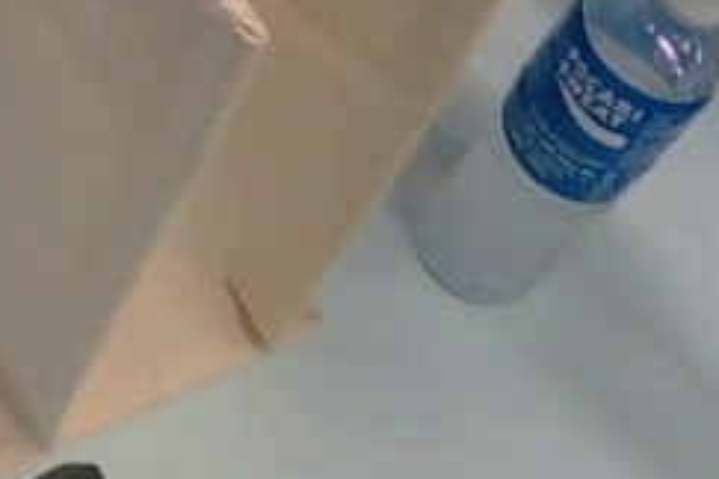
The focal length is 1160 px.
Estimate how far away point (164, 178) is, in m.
0.275
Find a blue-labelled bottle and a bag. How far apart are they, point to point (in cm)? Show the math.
Blue-labelled bottle: pixel (628, 69), depth ≈ 41.2 cm
Bag: pixel (116, 78), depth ≈ 26.2 cm
Gap across the image ≈ 14.4 cm
Depth gap = 41.2 - 26.2 = 15.0 cm
Total distance = √(gap across the image² + depth gap²) = √(14.4² + 15.0²) = 20.8 cm
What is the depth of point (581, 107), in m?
0.428
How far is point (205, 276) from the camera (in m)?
0.458
